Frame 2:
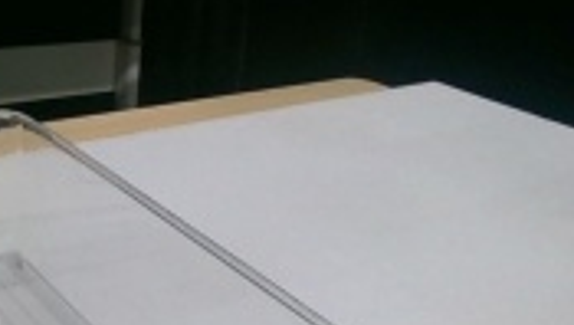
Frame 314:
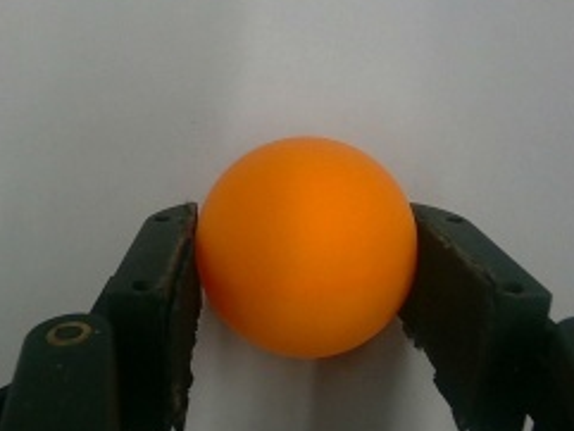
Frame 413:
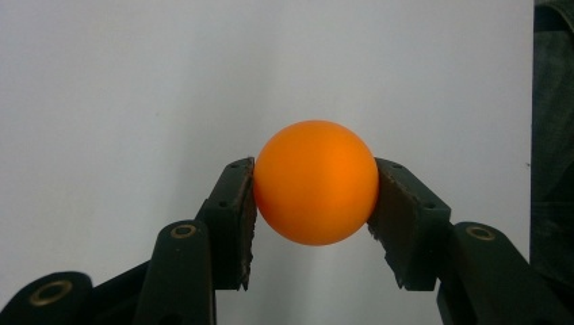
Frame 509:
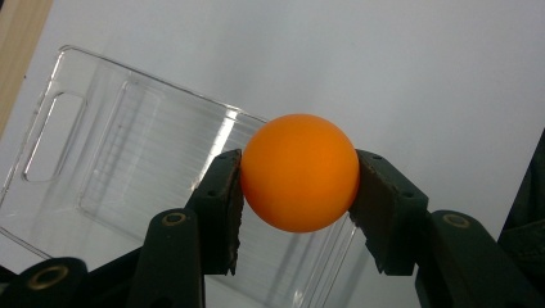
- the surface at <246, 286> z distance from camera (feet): 0.9
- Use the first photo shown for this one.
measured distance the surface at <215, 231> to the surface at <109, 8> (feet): 5.8
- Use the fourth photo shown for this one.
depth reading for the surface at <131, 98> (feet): 1.0
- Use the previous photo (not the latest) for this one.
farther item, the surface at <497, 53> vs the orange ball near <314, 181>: surface at <497, 53>
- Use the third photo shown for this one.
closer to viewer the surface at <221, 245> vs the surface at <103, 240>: surface at <221, 245>
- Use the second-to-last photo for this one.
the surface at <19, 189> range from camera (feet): 0.8
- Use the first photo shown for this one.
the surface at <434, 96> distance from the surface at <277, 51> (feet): 3.0
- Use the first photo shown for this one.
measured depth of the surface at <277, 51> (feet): 5.4
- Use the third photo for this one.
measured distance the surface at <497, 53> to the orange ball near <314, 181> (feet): 0.7
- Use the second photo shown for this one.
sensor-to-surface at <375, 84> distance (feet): 0.4
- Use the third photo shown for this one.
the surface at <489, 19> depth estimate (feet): 0.7
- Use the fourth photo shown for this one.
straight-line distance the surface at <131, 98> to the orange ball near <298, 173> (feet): 0.9
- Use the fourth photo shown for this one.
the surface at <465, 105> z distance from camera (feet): 0.8
